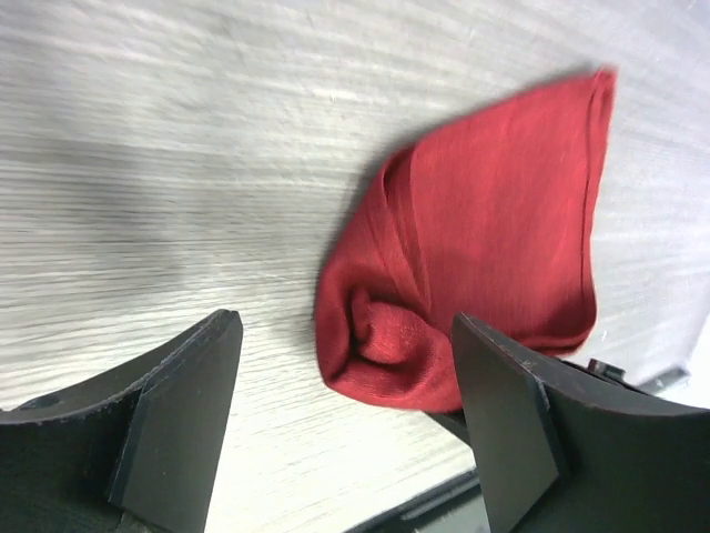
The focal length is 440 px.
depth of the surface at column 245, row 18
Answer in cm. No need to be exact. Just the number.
15

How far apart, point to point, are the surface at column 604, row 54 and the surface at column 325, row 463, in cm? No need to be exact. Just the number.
30

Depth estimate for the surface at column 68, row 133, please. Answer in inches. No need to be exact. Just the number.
5

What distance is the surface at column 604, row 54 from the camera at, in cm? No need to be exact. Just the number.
27

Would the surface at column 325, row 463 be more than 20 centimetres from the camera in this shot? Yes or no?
yes

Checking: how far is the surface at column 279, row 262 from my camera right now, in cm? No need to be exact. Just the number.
19

